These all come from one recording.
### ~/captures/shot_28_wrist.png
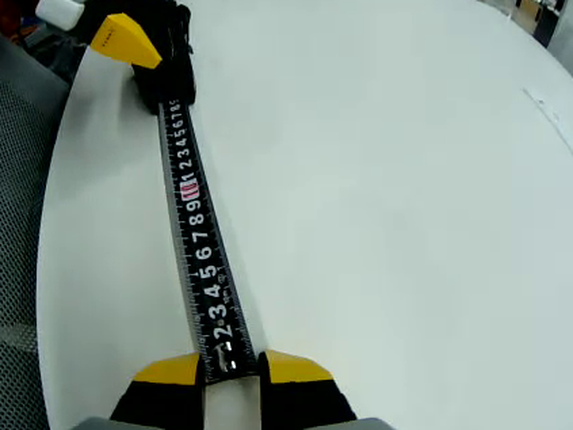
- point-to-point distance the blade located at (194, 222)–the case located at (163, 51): 12.7 cm
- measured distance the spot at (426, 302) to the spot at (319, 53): 24.1 cm
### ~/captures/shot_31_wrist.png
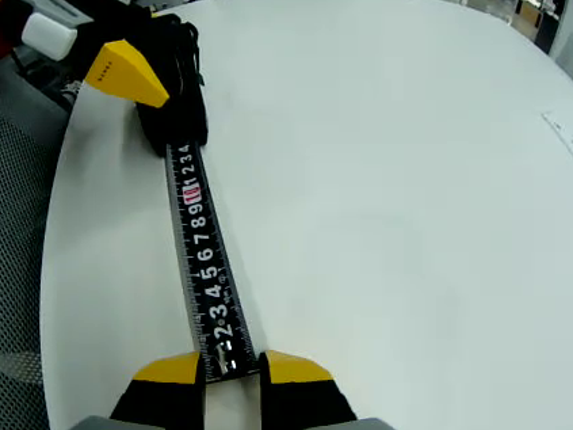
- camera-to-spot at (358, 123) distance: 21.5 cm
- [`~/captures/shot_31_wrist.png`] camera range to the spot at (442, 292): 14.6 cm
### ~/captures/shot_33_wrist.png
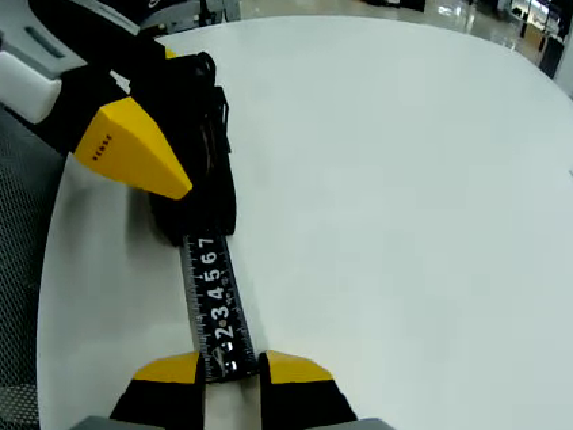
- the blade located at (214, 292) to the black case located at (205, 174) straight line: 5.7 cm
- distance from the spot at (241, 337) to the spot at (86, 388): 9.2 cm
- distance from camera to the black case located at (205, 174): 13.1 cm
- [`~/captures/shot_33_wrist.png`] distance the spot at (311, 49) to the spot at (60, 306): 38.1 cm
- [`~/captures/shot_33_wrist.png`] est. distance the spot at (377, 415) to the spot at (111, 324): 14.6 cm
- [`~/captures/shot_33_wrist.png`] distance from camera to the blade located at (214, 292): 13.0 cm
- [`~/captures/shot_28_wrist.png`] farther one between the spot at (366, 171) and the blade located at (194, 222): The spot at (366, 171)
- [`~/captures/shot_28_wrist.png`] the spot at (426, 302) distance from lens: 14.4 cm
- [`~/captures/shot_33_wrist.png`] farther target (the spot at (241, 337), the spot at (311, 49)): The spot at (311, 49)
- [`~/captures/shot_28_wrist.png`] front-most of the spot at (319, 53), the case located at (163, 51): The case located at (163, 51)
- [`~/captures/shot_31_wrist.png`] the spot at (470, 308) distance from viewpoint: 14.0 cm
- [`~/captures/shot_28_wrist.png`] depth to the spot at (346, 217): 16.7 cm
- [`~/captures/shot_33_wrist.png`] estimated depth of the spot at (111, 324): 12.5 cm
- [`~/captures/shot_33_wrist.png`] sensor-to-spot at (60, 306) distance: 12.5 cm
